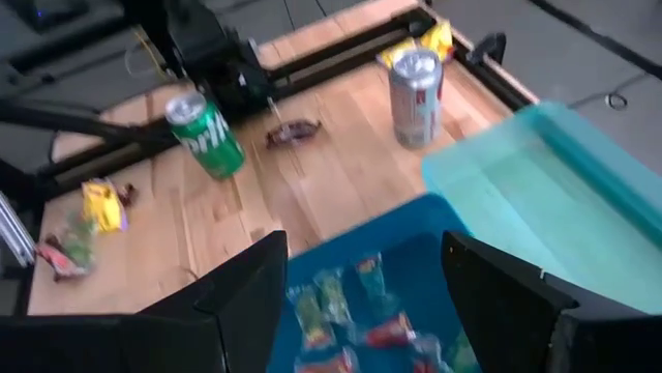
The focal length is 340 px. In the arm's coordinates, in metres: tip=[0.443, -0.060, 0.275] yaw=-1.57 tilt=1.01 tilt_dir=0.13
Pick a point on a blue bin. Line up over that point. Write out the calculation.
Blue bin: pixel (400, 234)
Spot straight below the gripper: (406, 370)
Gap right in the picture ≈ 0.010 m
Gap up in the picture ≈ 0.139 m
Picture right, in the arm's axes = (cos(yaw), sin(yaw)) = (cos(-1.57), sin(-1.57)) = (0.001, -1.000)
Picture up, in the arm's axes = (-sin(yaw), cos(yaw)) = (1.000, 0.001)
Move = gap right × picture right + gap up × picture up = 0.010 × (0.001, -1.000) + 0.139 × (1.000, 0.001) = (0.139, -0.010) m
Target = tip + move = (0.443, -0.060) + (0.139, -0.010) = (0.582, -0.070) m
Distance to move = √(0.139² + (-0.010)²) = 0.139 m
Lined up before moving (within 0.02 m)? 0.139 ≥ 0.02, so no
